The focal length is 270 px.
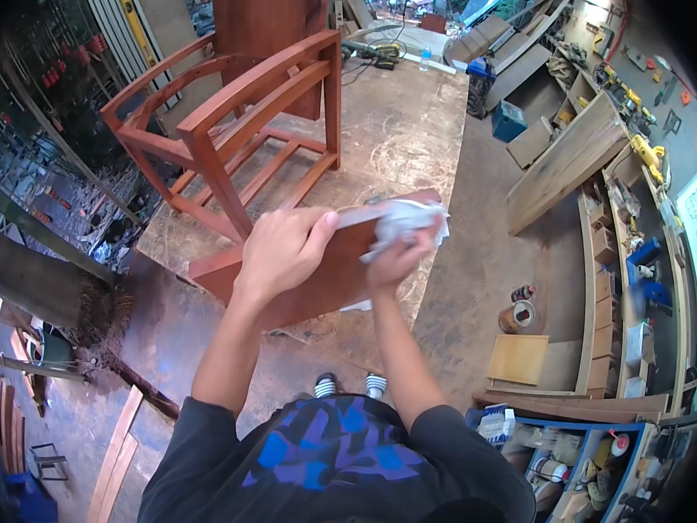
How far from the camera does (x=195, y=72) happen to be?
1.800 feet

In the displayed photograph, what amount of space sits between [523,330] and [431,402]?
5.257ft

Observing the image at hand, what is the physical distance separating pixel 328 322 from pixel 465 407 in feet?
4.314

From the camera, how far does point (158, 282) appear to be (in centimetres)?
169.5

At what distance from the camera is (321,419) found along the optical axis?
0.368 meters

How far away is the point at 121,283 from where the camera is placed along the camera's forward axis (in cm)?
162.1

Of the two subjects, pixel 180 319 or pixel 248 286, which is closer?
pixel 248 286

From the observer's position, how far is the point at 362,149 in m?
0.961

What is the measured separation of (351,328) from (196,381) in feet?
1.488

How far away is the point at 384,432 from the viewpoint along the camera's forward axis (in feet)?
1.226

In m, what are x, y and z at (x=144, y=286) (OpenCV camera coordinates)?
(-1.602, 0.185, 1.659)

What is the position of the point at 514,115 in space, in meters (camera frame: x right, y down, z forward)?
(1.900, -1.644, 2.250)

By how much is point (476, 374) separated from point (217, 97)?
1867mm

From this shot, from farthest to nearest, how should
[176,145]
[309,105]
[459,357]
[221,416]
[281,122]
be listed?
[459,357] → [281,122] → [309,105] → [176,145] → [221,416]

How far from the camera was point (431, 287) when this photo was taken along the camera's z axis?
65.65 inches

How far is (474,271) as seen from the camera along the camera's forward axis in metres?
1.741

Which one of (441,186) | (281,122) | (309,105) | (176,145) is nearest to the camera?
(176,145)

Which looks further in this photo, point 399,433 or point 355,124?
point 355,124

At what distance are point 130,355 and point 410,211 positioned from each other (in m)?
2.173

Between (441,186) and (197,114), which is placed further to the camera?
(441,186)

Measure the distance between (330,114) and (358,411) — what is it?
2.437 feet

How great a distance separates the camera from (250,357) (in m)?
0.315

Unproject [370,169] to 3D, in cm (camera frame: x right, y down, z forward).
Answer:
(8.2, -33.0, 91.9)
